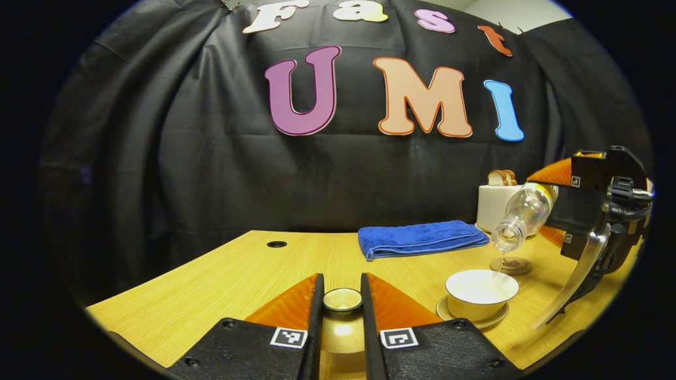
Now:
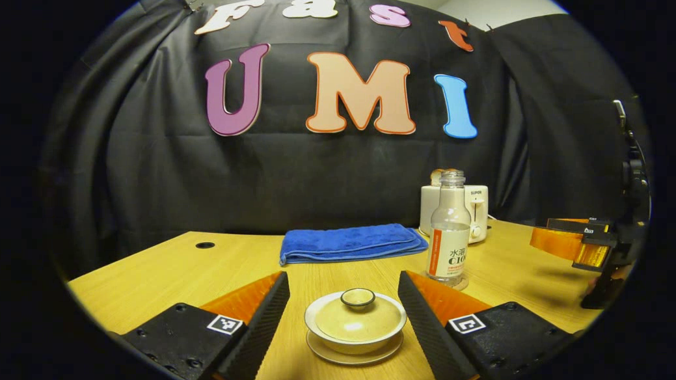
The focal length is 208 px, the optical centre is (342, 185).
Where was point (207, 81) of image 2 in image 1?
[268, 80]
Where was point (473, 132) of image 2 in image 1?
[520, 135]
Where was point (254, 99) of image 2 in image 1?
[328, 100]
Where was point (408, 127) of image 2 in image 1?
[467, 130]
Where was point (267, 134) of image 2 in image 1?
[338, 135]
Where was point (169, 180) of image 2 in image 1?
[231, 179]
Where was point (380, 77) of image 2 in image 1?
[439, 83]
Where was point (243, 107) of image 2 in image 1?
[315, 108]
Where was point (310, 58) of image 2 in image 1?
[376, 62]
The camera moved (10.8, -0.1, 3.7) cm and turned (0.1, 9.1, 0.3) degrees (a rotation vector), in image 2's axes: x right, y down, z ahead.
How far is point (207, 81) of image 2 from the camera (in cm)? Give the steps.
In image 1: (268, 80)
Lens distortion: too large to triangulate
Depth by eye: about 49.5 cm
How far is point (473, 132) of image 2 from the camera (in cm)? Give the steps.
In image 1: (520, 135)
Lens distortion: too large to triangulate
Depth by eye: about 61.8 cm
